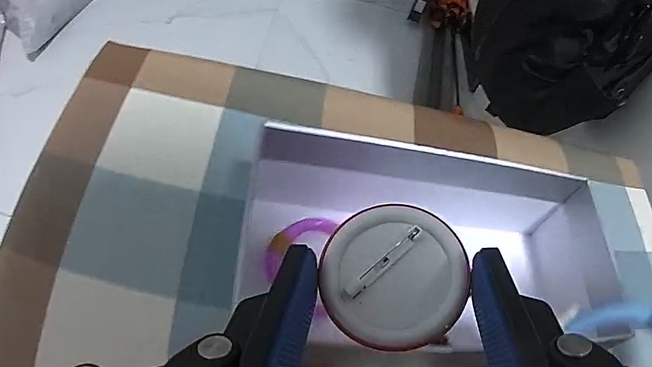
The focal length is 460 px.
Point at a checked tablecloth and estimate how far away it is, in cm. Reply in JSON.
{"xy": [157, 178], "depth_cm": 22.4}
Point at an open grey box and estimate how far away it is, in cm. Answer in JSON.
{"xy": [423, 163], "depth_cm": 22.3}
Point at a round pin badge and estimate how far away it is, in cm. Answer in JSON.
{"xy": [393, 297], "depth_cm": 12.2}
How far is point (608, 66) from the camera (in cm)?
45.9
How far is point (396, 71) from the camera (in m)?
1.015
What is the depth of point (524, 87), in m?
0.531
